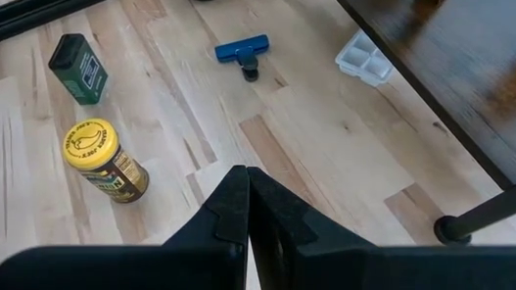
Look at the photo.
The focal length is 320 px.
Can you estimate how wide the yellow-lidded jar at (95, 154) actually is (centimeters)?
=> about 4.4 cm
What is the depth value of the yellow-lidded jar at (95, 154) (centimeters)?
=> about 27.4 cm
